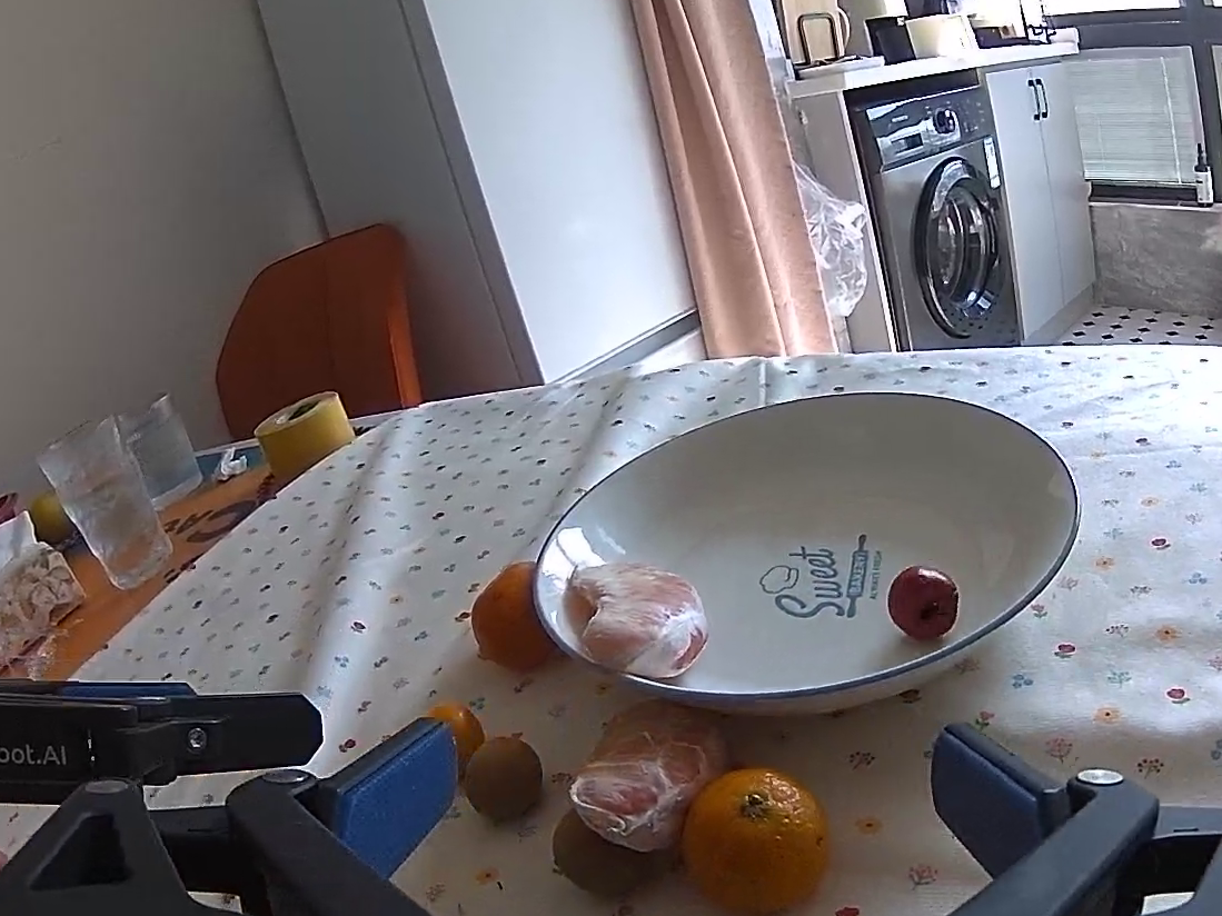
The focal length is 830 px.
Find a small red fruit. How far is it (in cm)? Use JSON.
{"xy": [922, 596], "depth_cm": 26.8}
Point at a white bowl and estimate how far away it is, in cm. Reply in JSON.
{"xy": [792, 511], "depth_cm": 37.0}
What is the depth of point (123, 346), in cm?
114.0
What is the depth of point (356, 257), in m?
1.189
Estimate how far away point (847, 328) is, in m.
1.593
